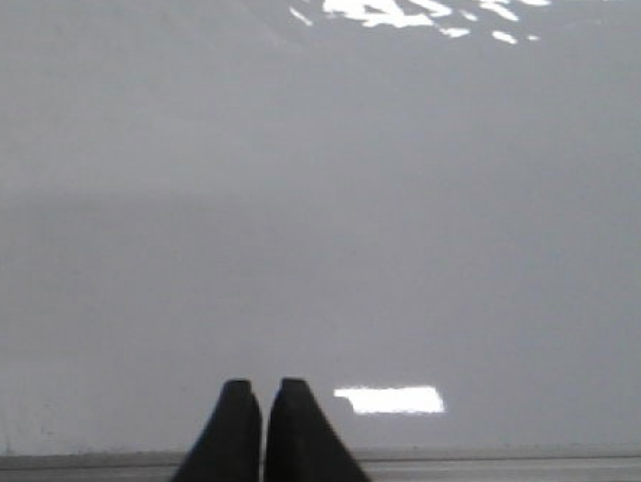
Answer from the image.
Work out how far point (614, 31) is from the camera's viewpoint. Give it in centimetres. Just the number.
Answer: 19.0
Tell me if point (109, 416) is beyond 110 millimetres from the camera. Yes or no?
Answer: Yes.
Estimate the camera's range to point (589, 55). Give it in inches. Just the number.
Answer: 7.4
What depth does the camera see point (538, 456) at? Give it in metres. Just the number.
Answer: 0.165
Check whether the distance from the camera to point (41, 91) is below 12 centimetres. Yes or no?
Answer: No.
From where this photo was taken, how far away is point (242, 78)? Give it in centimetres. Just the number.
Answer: 17.9
